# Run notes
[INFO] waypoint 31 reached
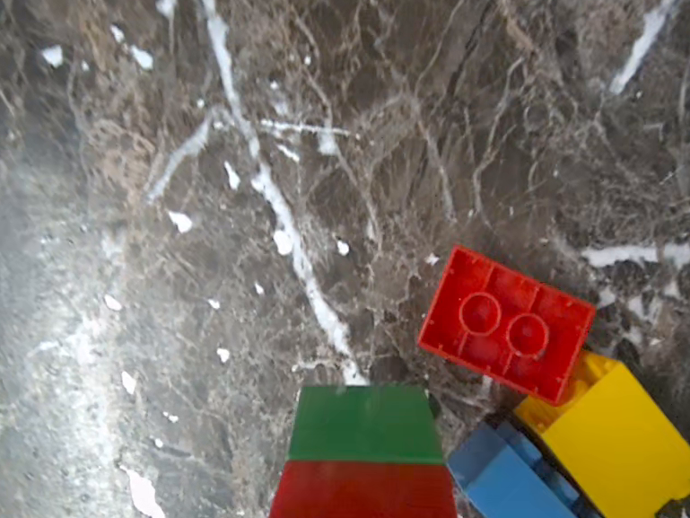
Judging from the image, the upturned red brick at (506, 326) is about 5 cm long.
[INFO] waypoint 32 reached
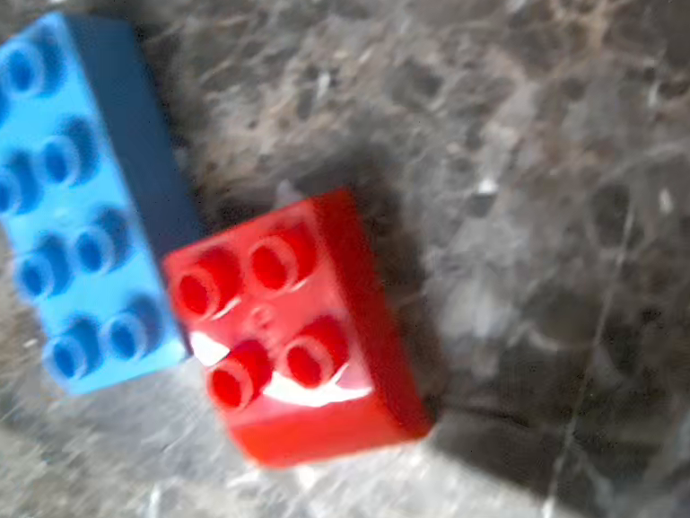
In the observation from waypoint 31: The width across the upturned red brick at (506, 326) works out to 3 cm.
